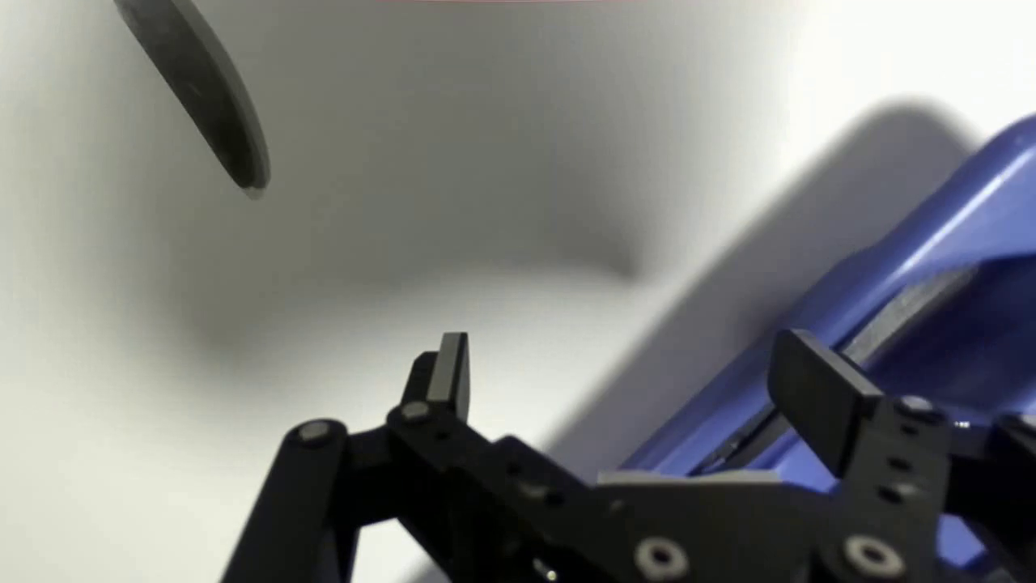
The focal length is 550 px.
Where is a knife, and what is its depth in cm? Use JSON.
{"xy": [201, 92], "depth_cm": 20.3}
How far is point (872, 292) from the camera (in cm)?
16.6
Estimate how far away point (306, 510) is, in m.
0.087
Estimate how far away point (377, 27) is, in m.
0.193
